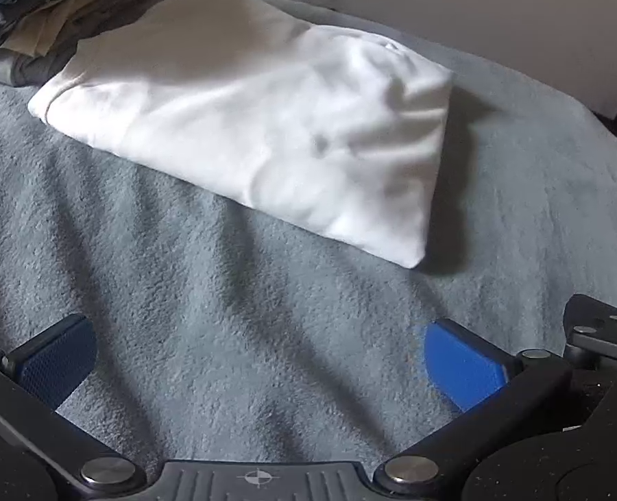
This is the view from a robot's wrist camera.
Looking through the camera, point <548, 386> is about 8 centimeters away.
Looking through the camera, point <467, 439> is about 7 centimeters away.
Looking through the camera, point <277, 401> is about 24 centimeters away.
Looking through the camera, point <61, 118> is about 32 centimeters away.
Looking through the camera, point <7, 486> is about 5 centimeters away.
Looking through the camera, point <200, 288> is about 28 centimeters away.
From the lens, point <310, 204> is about 31 centimeters away.
